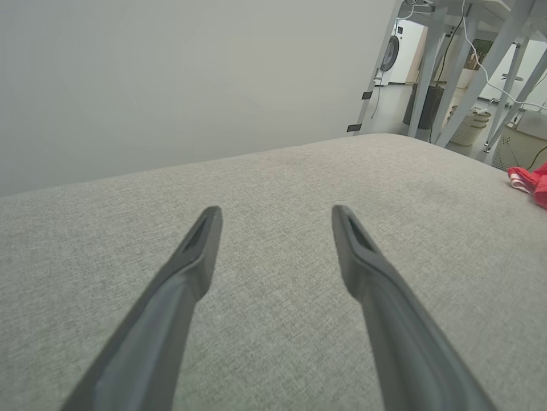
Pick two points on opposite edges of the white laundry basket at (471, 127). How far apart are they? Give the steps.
True size: about 21.7 cm
Endpoints: (459, 144), (482, 113)
Size in the image = sqrt((482 - 459)^2 + (144 - 113)^2) = 39 px
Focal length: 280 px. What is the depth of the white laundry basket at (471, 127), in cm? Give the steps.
Depth = focal length * true size / size in the image = 280 * 21.7 / 39 = 155.8 cm
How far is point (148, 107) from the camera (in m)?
0.455
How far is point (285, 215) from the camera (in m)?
0.216
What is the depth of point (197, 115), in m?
0.511
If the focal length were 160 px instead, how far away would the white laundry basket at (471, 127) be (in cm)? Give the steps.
Depth = focal length * true size / size in the image = 160 * 21.7 / 39 = 89.0 cm
